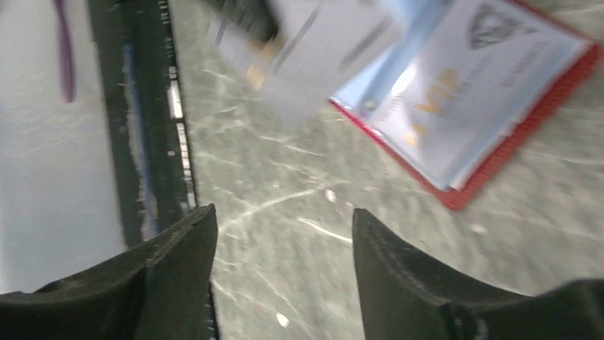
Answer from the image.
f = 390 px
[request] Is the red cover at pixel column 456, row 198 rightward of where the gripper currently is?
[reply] Yes
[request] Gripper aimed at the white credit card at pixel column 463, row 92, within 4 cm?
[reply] No
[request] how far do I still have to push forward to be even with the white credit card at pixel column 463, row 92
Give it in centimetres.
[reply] 8.0
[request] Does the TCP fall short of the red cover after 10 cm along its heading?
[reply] No
